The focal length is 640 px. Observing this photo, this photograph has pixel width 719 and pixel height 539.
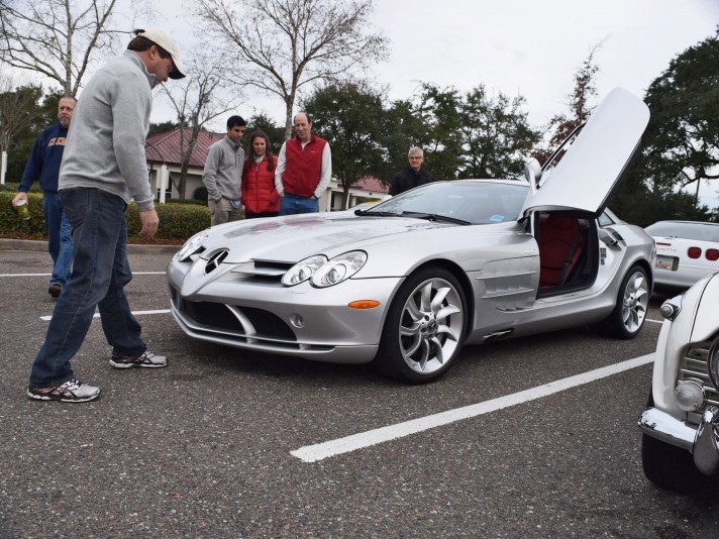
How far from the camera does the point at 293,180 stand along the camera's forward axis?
6.71 metres

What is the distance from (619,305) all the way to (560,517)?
3.40m

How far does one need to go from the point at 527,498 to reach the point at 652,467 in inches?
19.6

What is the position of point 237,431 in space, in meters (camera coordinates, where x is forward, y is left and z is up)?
(2.75, 0.53, -0.70)

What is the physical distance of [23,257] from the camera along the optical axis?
8129mm

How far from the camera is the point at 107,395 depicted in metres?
3.09

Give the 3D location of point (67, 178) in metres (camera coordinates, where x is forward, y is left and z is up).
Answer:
(3.07, 1.41, 0.44)

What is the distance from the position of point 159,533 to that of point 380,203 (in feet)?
12.2

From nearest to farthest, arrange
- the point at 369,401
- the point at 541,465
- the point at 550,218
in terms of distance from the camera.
the point at 541,465 < the point at 369,401 < the point at 550,218

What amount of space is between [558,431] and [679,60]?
3125 cm

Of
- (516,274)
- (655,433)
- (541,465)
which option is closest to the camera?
(655,433)

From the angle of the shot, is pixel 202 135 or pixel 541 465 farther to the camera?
pixel 202 135

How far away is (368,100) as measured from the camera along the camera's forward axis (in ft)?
99.3

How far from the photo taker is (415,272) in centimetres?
353

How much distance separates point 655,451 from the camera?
2.39m

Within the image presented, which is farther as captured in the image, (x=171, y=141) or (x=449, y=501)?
(x=171, y=141)

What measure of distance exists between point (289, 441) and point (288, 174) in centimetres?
444

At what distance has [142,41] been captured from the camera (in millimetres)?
3186

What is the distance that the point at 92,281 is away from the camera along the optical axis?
305 cm

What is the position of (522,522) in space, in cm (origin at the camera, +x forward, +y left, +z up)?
(218, -56, -86)

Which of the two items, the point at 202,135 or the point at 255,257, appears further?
the point at 202,135

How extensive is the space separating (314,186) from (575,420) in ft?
13.7

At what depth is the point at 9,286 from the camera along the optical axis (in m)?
5.82
